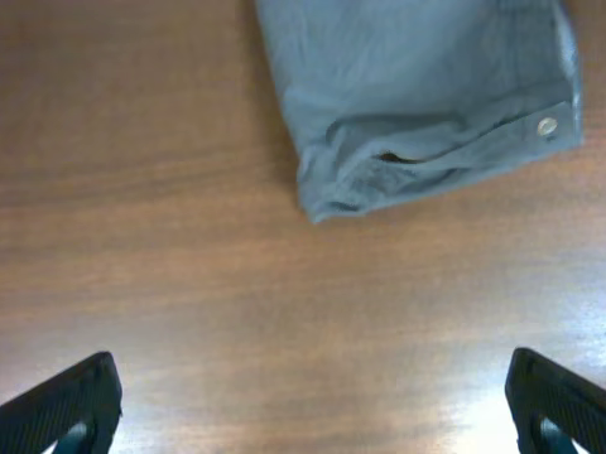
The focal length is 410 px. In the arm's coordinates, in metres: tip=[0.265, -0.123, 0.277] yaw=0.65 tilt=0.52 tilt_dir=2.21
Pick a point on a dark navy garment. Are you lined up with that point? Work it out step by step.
Dark navy garment: at (429, 83)
Where the gripper would land: (313, 282)
Gap right in the picture: about 0.101 m
Gap up in the picture: about 0.179 m
Picture right, in the arm's axes = (cos(yaw), sin(yaw)) = (cos(0.65), sin(0.65)) = (0.796, 0.605)
Picture up, in the arm's axes = (-sin(yaw), cos(yaw)) = (-0.605, 0.796)
Move = gap right * picture right + gap up * picture up = 0.101 * (0.796, 0.605) + 0.179 * (-0.605, 0.796) = (-0.028, 0.204) m
New position = tip + move = (0.265, -0.123) + (-0.028, 0.204) = (0.237, 0.081) m
Distance to move = sqrt((-0.028)^2 + 0.204^2) = 0.206 m
Lined up (within 0.02 m)? 0.206 >= 0.02, so no
